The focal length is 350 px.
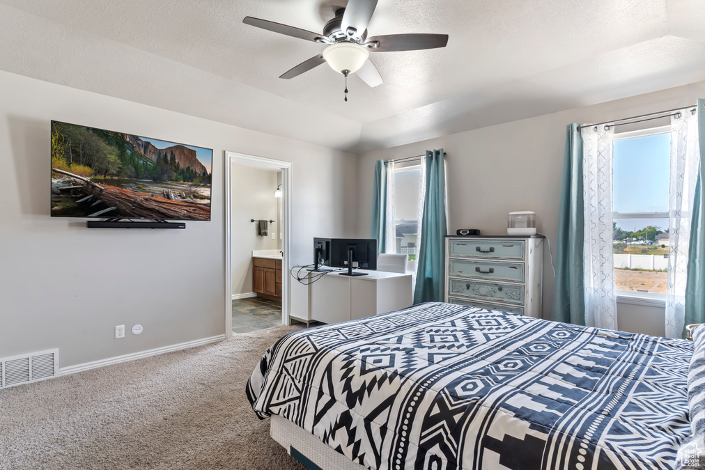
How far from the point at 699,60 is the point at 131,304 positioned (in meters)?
5.27

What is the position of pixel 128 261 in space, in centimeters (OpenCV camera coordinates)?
(-215, 25, 334)

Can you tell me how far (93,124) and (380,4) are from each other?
269 cm

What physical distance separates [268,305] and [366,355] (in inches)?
183

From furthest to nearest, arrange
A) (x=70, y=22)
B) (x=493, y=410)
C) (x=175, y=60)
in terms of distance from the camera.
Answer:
(x=175, y=60) → (x=70, y=22) → (x=493, y=410)

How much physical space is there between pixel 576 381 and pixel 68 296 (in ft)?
12.1

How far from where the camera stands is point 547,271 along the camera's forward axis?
3682 millimetres

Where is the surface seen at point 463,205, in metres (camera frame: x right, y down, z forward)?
(1.40, -0.38, 4.41)

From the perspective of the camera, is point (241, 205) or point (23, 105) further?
point (241, 205)

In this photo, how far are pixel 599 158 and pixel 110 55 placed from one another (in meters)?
4.42

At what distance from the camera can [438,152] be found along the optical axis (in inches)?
179

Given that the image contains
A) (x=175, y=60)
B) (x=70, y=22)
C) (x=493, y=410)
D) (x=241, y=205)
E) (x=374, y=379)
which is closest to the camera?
(x=493, y=410)

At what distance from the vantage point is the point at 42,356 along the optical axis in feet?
9.42

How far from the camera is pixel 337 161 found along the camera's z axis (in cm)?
539

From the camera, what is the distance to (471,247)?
3.79 meters

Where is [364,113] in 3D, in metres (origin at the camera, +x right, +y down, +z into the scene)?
(0.15, -1.51, 4.34)

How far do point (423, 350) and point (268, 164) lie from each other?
3.54 metres

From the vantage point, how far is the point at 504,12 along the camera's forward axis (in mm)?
2334

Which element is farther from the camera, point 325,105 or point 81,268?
point 325,105

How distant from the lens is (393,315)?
7.68 feet

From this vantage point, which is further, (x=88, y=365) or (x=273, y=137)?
(x=273, y=137)

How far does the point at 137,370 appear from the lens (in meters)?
3.08

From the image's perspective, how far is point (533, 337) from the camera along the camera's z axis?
73.0 inches
